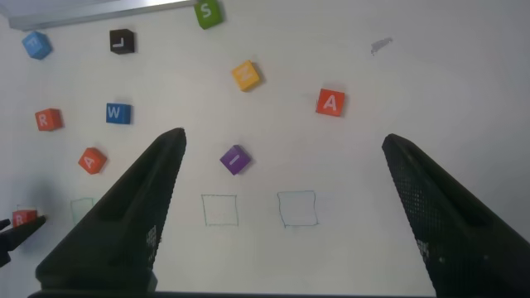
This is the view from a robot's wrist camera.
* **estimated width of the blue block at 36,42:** 3.7 cm
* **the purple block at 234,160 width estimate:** 3.1 cm
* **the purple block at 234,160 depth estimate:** 36.1 cm
